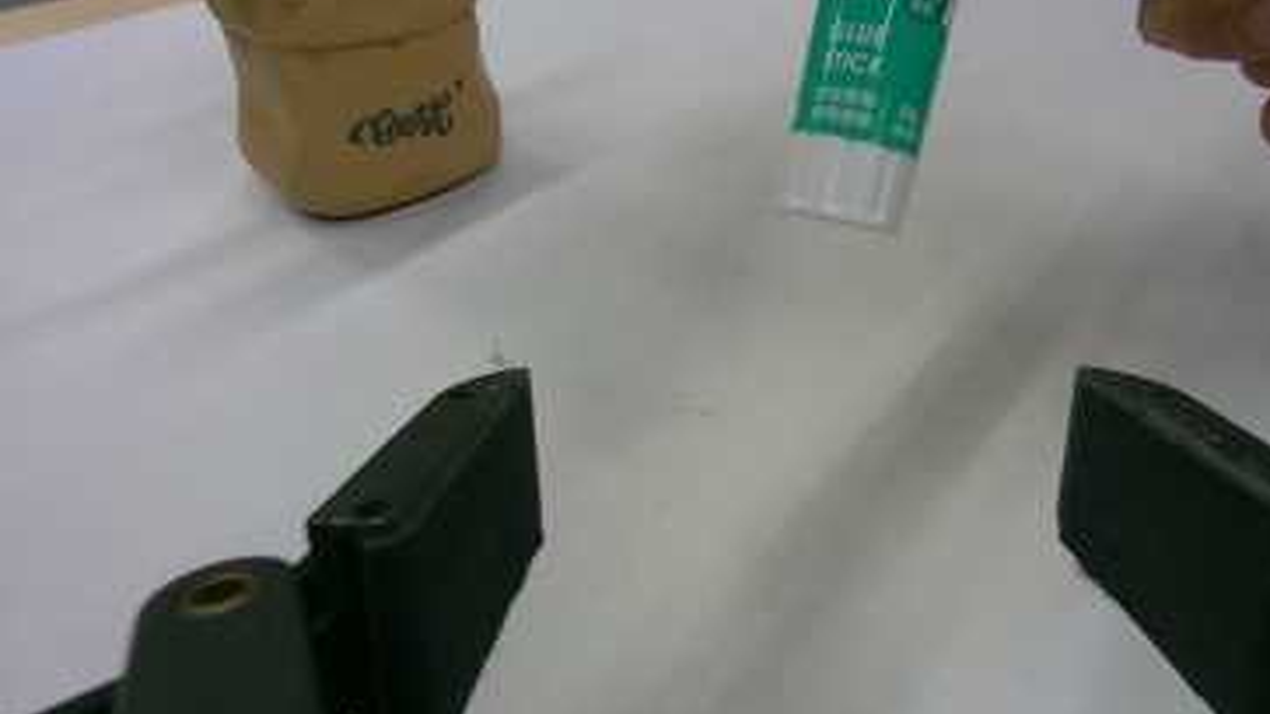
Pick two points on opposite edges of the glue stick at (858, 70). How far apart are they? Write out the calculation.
Real size ≈ 2.5 cm
Edge pixels: (809, 59), (932, 87)
Size in the image = √((932 − 809)² + (87 − 59)²) = 126 px
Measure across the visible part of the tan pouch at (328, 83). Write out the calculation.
Real size ≈ 7.4 cm
Edge pixels: (240, 100), (481, 55)
Size in the image = √((481 − 240)² + (100 − 55)²) = 245 px
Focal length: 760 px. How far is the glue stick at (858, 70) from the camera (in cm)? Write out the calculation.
Distance from the camera = focal length × real size ÷ size in the image = 760 × 2.5 ÷ 126 = 15.1 cm
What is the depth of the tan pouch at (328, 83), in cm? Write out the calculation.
Distance from the camera = focal length × real size ÷ size in the image = 760 × 7.4 ÷ 245 = 23.0 cm
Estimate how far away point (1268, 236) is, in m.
0.294
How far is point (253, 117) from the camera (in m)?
0.236
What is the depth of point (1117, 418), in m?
0.088
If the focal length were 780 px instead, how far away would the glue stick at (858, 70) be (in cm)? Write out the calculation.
Distance from the camera = focal length × real size ÷ size in the image = 780 × 2.5 ÷ 126 = 15.5 cm
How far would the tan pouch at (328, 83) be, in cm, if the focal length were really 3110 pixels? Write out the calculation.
Distance from the camera = focal length × real size ÷ size in the image = 3110 × 7.4 ÷ 245 = 93.9 cm
